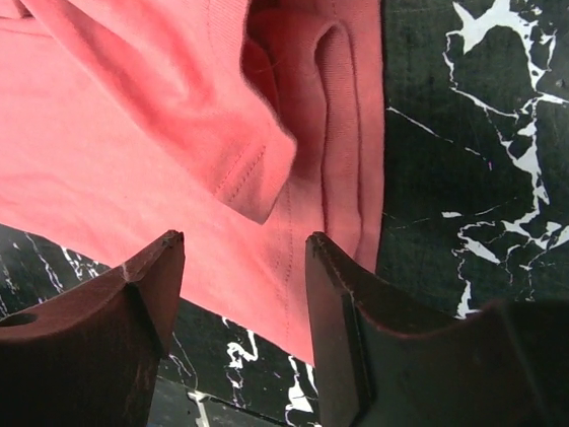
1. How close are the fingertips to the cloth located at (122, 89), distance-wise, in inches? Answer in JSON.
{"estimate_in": 3.1}
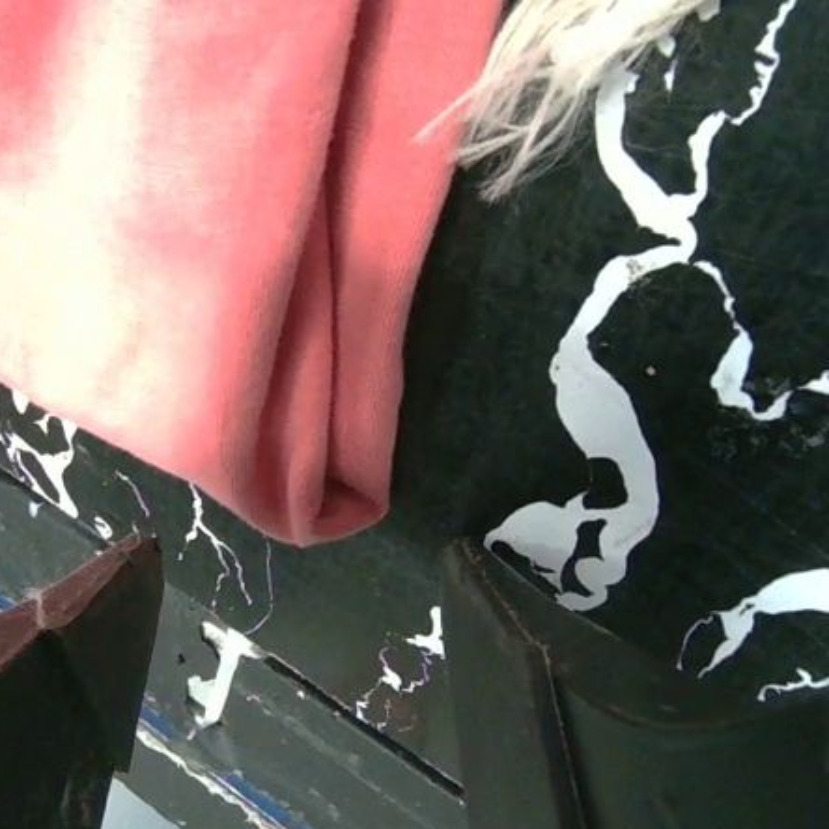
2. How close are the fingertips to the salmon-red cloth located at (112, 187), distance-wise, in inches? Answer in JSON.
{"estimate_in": 2.7}
